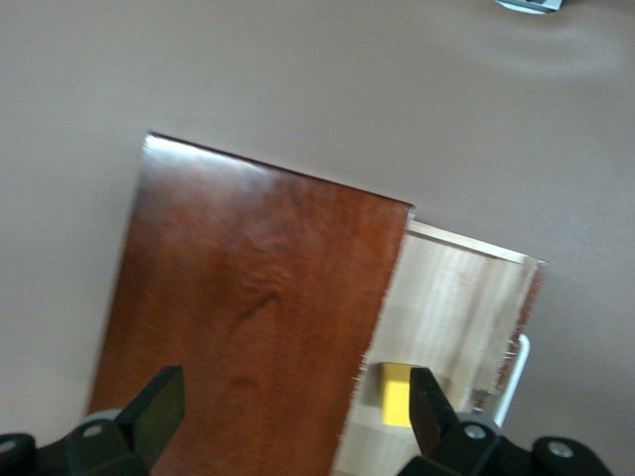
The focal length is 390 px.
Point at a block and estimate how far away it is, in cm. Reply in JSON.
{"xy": [396, 394], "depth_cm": 39.7}
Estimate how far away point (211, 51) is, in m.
0.563
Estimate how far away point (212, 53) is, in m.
0.563
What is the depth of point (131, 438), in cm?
11.2
